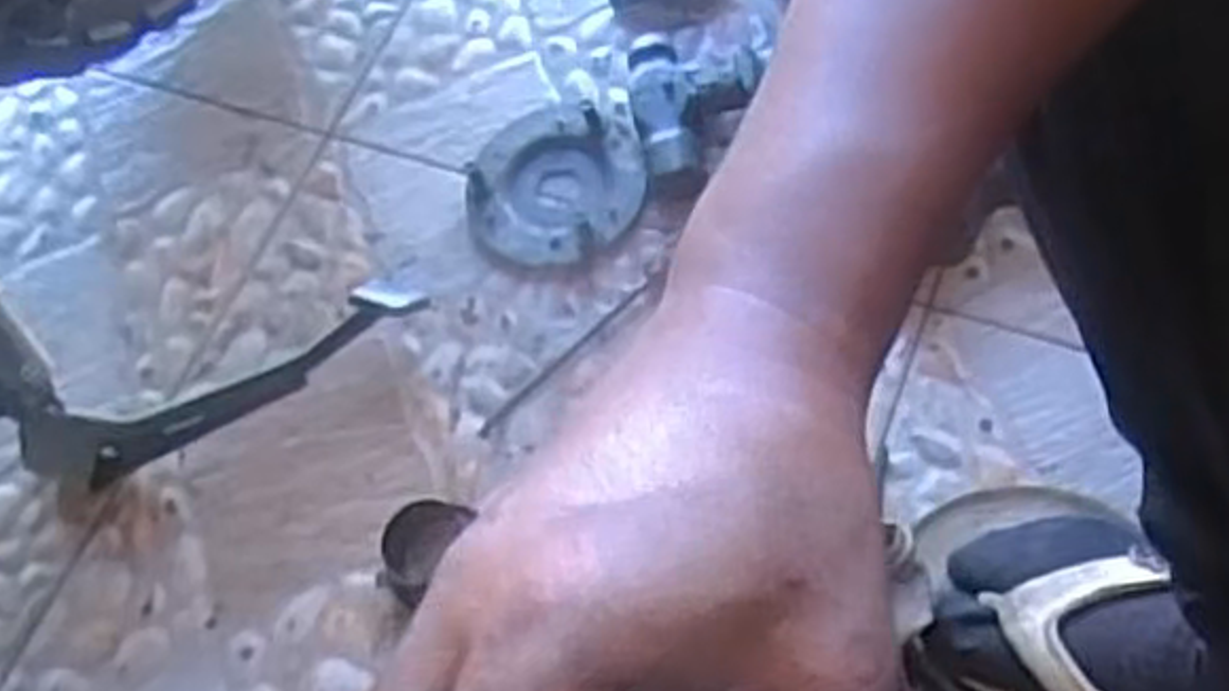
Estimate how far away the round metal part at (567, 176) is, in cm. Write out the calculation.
Edge pixels: (464, 189), (648, 189)
Actual span ≈ 11.6 cm
Span in the image = 648 - 464 = 184 px
Focal length ≈ 1450 px
Depth = focal length · actual span / span in the image = 1450 · 11.6 / 184 = 91.4 cm
